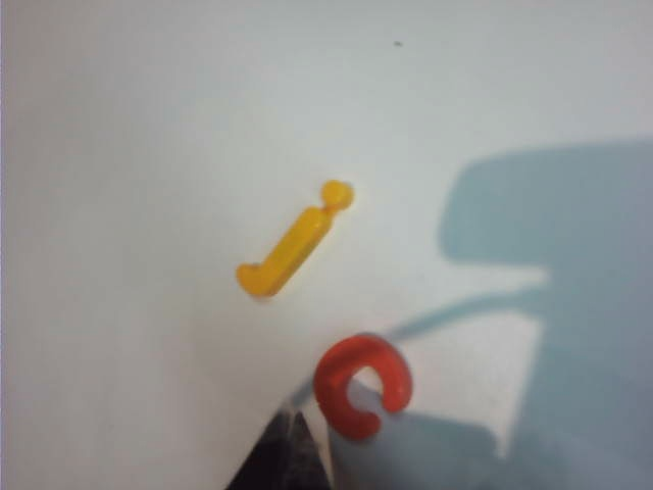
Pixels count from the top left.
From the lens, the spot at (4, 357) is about 19.7 centimetres away.
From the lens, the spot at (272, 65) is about 14.4 centimetres away.
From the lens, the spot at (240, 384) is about 13.4 centimetres away.
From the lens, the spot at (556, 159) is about 10.1 centimetres away.
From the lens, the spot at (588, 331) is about 9.4 centimetres away.
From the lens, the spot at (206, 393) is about 14.0 centimetres away.
